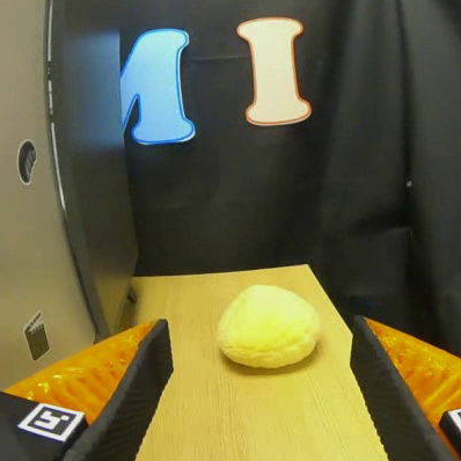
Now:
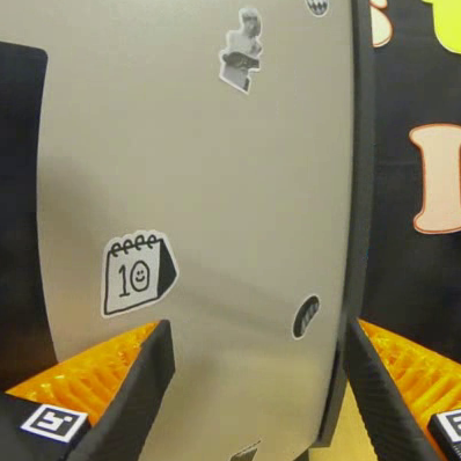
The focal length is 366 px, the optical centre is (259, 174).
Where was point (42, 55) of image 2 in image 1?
out of view
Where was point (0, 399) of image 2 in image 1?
on the gripper
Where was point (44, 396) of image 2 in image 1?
on the gripper
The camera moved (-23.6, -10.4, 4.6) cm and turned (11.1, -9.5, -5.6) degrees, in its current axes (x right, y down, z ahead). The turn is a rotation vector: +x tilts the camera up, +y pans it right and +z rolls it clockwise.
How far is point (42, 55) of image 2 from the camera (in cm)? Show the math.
Same point in image 1: out of view, so can't triangulate
Depth: about 11.3 cm
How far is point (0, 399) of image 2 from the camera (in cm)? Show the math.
Same point in image 1: it moves with the camera, so can't triangulate
Depth: about 6.0 cm
